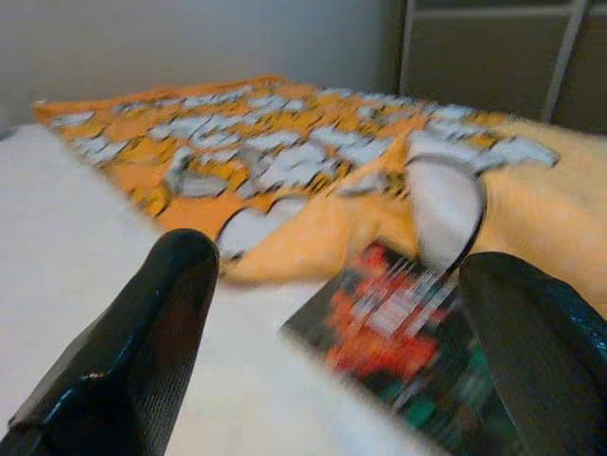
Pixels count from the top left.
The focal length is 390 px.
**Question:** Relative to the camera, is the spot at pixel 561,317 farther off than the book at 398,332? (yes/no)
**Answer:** no

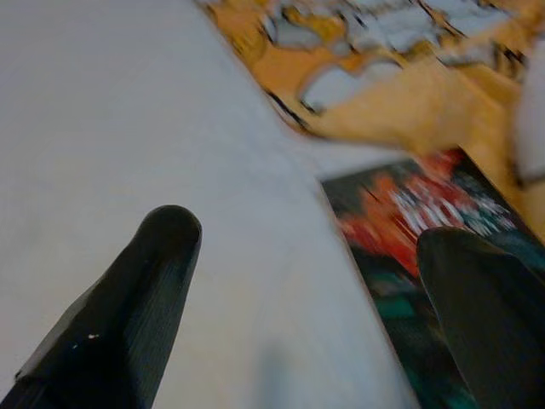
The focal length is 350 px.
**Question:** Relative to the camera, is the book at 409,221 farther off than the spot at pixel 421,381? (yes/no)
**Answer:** yes

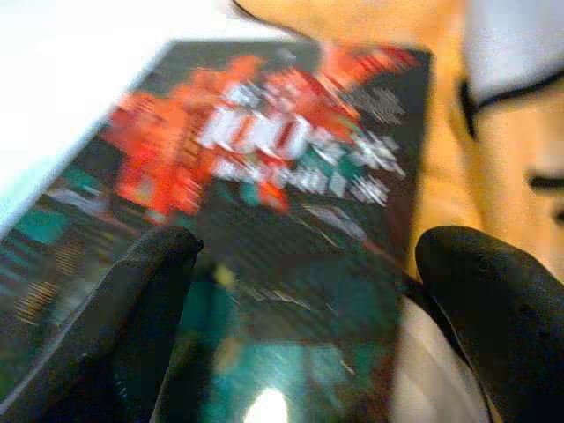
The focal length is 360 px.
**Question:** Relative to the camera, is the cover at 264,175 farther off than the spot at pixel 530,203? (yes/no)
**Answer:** yes

